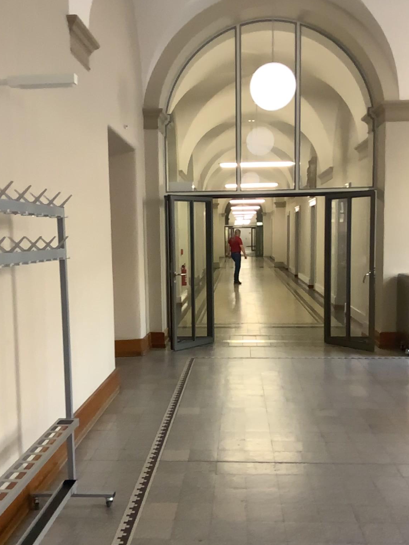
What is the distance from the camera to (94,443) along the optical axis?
4.22 metres

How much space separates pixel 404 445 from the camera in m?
4.06

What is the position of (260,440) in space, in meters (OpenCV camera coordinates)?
(0.42, 1.27, 4.25)

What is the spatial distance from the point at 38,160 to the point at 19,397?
1488 mm

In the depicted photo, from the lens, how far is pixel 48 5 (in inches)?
149

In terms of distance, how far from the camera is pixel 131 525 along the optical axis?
9.93ft

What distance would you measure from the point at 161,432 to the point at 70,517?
55.4 inches

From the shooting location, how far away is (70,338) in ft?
14.1

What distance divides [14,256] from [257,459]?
2301mm

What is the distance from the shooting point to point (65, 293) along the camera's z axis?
381cm

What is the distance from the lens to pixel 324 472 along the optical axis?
3.66 m

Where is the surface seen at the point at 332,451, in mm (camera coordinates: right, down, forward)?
(909, 1274, 4009)

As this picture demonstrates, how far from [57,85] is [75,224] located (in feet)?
4.89

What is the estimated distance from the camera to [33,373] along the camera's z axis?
3.45 meters

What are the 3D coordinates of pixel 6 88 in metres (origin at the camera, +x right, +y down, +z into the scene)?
(-1.05, -0.98, 3.00)

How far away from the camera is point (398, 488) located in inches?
134
